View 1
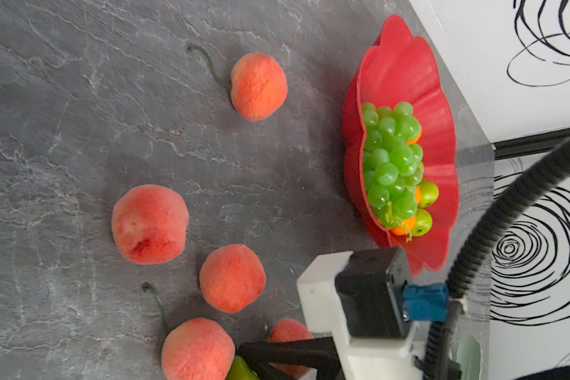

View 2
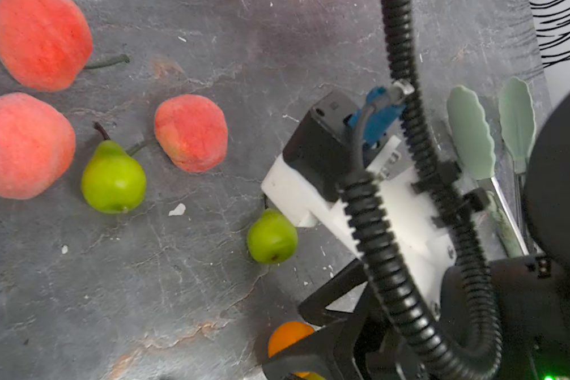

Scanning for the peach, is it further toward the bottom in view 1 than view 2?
yes
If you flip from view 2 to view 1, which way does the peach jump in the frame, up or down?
down
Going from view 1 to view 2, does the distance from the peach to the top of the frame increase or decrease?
decrease
